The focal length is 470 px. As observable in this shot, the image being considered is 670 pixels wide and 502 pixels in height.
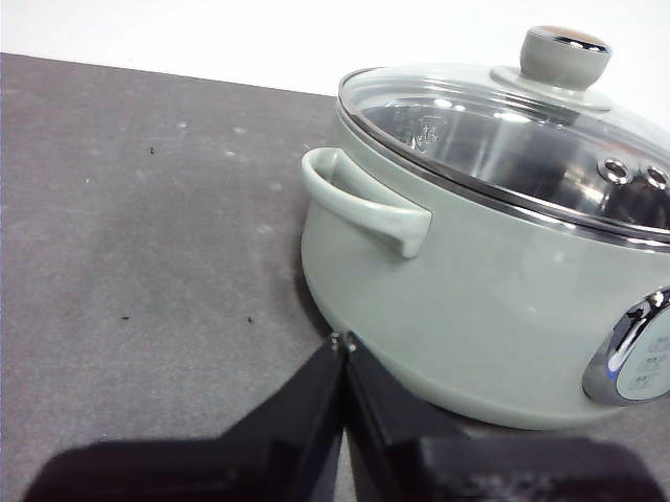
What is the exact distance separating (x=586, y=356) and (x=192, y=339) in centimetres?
21.6

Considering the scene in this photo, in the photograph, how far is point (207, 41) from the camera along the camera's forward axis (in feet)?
2.26

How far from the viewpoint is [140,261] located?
337mm

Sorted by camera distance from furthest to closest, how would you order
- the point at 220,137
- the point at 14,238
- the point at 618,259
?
the point at 220,137
the point at 14,238
the point at 618,259

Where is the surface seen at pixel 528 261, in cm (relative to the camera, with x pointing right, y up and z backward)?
(7.9, -0.4, -20.4)

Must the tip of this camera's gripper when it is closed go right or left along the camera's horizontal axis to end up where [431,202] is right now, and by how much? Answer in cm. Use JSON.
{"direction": "right", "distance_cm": 4.0}

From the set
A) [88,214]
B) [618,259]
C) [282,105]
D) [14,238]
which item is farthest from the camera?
[282,105]

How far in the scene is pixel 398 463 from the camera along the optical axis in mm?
65

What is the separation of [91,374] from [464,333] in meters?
0.20

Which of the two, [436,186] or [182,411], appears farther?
[182,411]

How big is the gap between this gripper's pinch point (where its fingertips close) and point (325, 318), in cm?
19.3

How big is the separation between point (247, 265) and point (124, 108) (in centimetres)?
32.4

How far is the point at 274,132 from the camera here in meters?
0.59

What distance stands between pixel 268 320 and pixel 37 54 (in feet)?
1.91

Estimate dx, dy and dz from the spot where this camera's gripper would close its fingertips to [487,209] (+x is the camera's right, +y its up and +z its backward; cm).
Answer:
(6.1, 4.5, -6.7)

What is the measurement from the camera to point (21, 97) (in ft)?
1.73

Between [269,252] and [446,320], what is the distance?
0.18m

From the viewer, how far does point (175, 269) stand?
338 mm

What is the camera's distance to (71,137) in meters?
0.47

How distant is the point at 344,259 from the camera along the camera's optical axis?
0.26 metres

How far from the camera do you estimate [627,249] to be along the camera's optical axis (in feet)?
0.64

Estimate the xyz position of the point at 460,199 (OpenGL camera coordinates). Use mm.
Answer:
(50, 22, -203)

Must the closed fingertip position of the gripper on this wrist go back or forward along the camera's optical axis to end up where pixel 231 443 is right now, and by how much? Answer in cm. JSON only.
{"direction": "back", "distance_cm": 7.5}

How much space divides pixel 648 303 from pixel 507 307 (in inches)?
2.43

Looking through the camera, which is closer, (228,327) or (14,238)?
(228,327)

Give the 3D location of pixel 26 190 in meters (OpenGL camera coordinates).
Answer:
(-0.252, 0.049, -0.381)

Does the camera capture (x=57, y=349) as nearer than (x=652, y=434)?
Yes
